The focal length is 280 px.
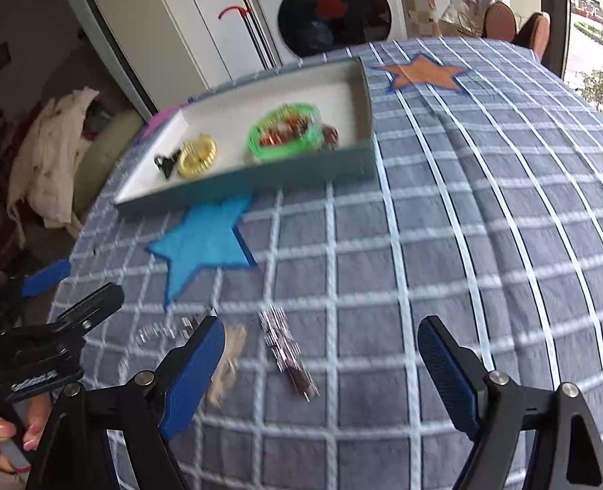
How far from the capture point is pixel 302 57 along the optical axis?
109.4cm

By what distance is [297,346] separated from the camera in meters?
0.159

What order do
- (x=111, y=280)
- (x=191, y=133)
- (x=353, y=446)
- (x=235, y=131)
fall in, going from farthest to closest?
(x=191, y=133)
(x=235, y=131)
(x=111, y=280)
(x=353, y=446)

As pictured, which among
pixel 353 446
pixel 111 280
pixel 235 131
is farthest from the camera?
pixel 235 131

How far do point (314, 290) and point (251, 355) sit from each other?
57mm

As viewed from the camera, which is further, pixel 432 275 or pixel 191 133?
pixel 191 133

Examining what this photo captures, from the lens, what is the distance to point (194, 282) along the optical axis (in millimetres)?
213

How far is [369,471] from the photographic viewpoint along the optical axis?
0.106m

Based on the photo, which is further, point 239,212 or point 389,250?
point 239,212

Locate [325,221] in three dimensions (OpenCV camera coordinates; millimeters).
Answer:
(18, -17, 205)

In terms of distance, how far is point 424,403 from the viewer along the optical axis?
118 mm

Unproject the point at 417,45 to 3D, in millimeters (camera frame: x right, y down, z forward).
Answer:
(189, -338, 360)

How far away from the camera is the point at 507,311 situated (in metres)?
0.127

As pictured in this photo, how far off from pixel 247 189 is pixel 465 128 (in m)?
0.210

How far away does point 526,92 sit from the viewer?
8.93 inches

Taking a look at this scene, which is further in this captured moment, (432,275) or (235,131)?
(235,131)

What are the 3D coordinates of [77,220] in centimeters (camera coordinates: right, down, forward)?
(-96.2, -10.3, 92.7)

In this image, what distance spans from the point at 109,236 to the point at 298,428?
319 millimetres

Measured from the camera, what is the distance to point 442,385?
0.261ft

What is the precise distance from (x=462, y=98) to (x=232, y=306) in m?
0.312

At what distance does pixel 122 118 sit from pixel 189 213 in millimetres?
1098

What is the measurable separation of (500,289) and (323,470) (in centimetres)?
14.3

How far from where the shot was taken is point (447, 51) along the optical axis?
0.331 m
